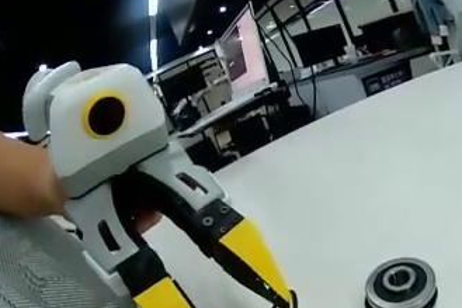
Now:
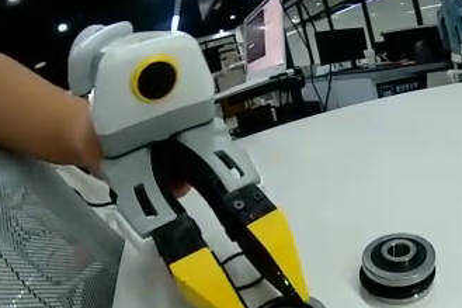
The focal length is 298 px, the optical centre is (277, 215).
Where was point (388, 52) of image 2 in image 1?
[368, 45]
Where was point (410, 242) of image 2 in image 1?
[409, 267]
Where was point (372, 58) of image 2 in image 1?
[354, 53]
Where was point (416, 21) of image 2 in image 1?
[391, 9]
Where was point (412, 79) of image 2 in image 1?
[396, 68]
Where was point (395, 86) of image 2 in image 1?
[380, 78]
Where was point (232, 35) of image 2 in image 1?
[212, 51]
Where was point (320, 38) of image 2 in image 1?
[299, 41]
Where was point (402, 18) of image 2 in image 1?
[377, 8]
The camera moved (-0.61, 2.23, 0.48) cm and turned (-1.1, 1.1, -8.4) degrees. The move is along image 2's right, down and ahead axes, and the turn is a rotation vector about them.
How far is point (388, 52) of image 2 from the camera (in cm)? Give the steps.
Same point in image 1: (368, 45)
Lens distortion: too large to triangulate
Depth by eye ≈ 244.2 cm
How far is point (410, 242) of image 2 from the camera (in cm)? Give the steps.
Same point in image 1: (409, 267)
Lens distortion: too large to triangulate
Depth by eye ≈ 15.3 cm
